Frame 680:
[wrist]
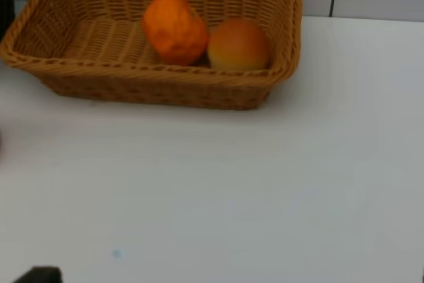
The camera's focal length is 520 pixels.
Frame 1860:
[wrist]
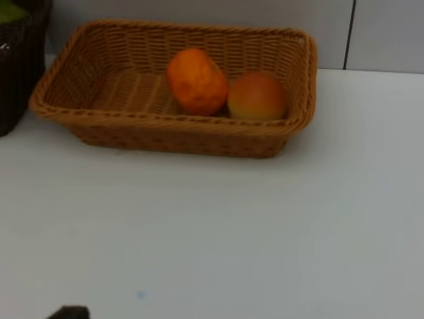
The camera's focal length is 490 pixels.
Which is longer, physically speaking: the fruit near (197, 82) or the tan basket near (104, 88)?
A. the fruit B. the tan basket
B
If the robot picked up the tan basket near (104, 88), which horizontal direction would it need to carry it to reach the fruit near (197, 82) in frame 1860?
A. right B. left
A
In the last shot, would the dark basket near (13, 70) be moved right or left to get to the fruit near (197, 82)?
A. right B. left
A
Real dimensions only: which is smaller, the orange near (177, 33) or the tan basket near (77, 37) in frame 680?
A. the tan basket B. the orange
B
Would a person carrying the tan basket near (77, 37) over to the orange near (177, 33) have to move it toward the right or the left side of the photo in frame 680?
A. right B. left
A
